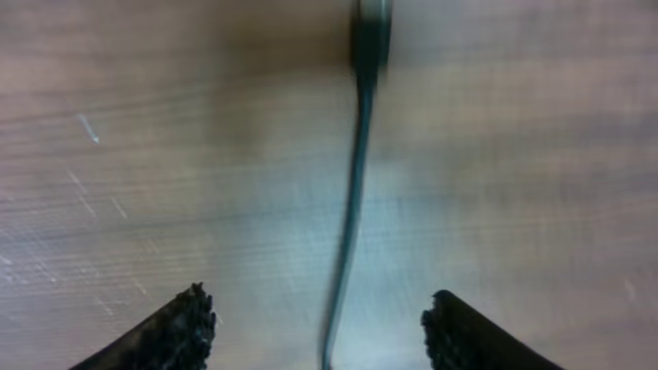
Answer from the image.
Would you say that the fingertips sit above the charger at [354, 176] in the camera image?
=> No.
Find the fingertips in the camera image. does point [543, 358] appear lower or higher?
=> Point [543, 358] is lower in the camera image.
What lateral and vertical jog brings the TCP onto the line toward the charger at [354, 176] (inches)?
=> I'd say 0.4 in to the right and 0.8 in up.
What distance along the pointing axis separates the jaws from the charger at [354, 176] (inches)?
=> The charger at [354, 176]: 1.8 in.
